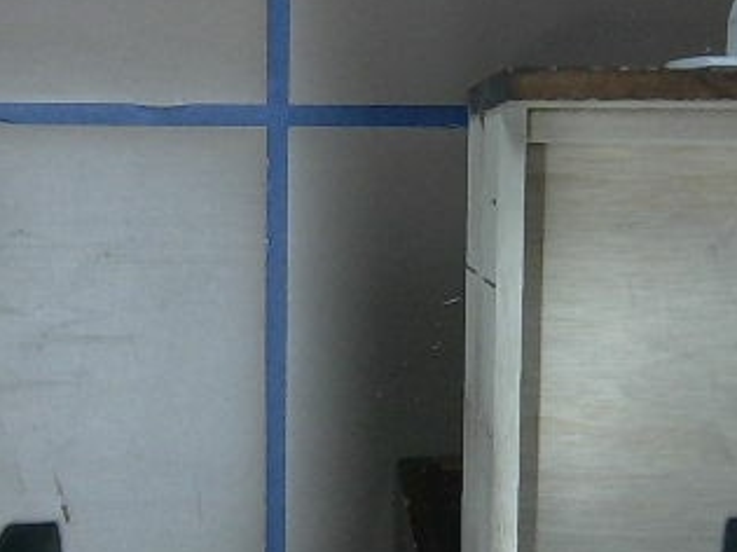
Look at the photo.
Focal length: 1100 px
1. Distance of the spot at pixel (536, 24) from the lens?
Roughly 48.5cm
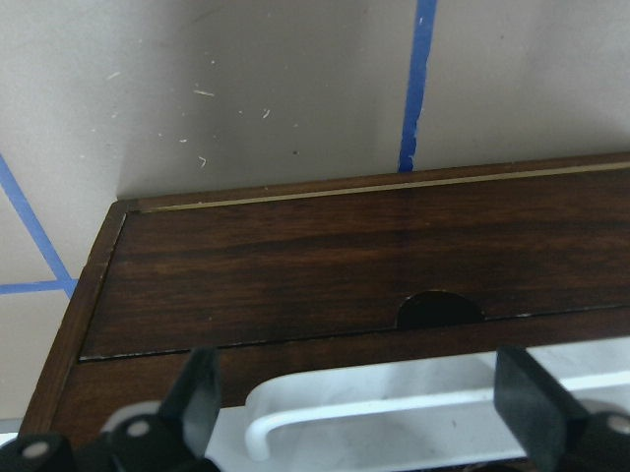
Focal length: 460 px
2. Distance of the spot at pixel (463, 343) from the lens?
Roughly 19.3cm
